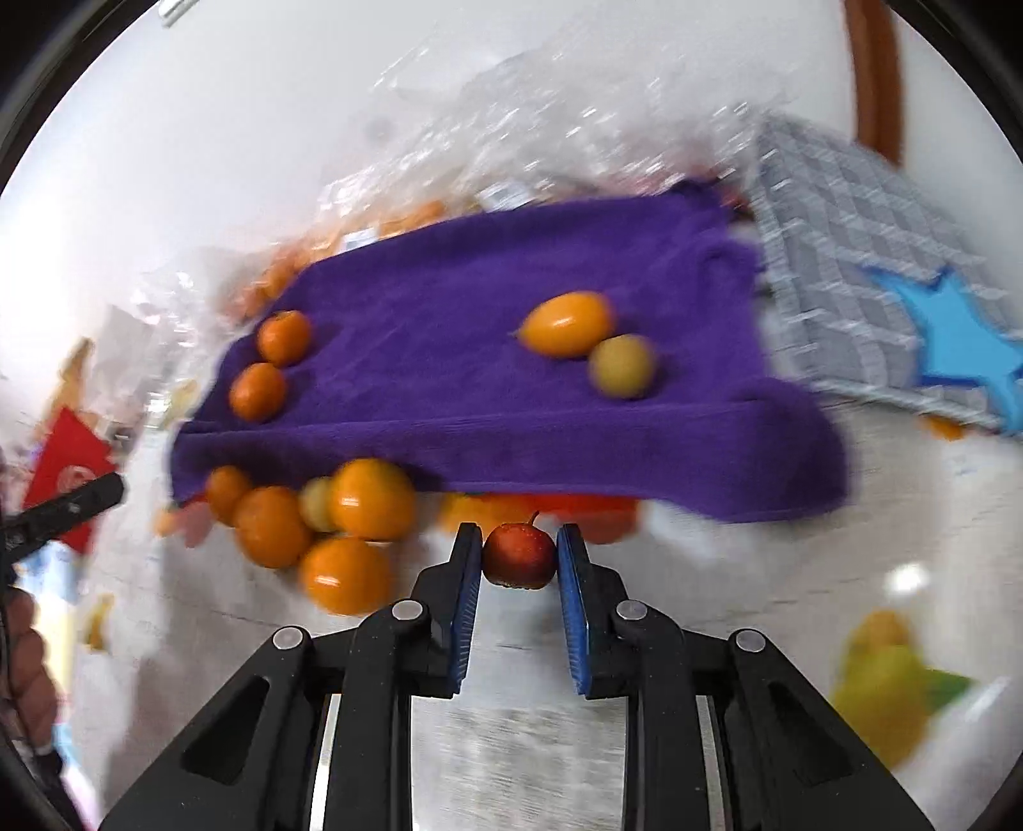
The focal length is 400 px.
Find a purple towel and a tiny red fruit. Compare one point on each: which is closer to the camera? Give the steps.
Purple towel: pixel (485, 357), depth ≈ 20.7 cm
Tiny red fruit: pixel (518, 555), depth ≈ 10.9 cm
Depths: 10.9 < 20.7
Closer: tiny red fruit
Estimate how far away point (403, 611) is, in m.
0.076
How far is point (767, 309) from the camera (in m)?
0.192
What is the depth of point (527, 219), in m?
0.260
